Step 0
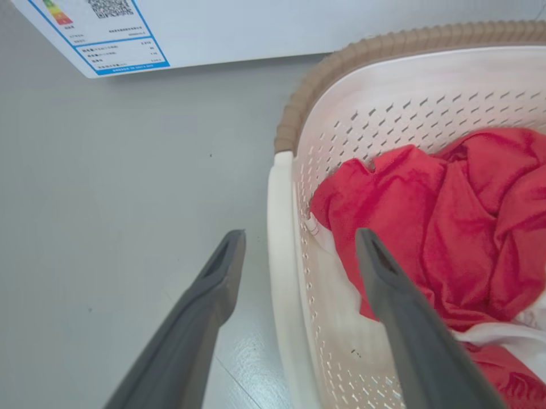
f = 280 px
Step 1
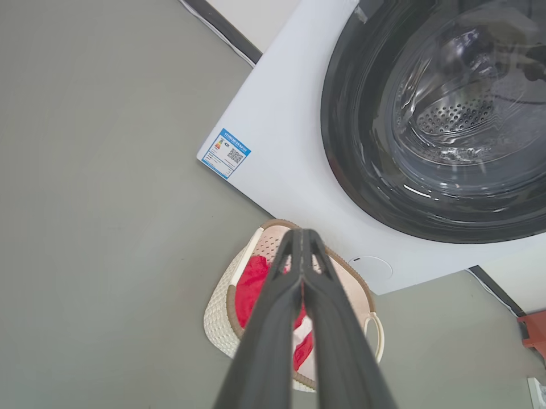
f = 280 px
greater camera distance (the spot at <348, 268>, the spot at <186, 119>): the spot at <186, 119>
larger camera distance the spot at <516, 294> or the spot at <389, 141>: the spot at <516, 294>
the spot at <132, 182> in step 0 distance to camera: 30 cm
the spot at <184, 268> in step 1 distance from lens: 55 cm
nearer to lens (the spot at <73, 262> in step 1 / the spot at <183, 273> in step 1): the spot at <73, 262> in step 1
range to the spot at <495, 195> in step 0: 19 cm
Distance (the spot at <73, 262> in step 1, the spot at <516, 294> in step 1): 193 cm
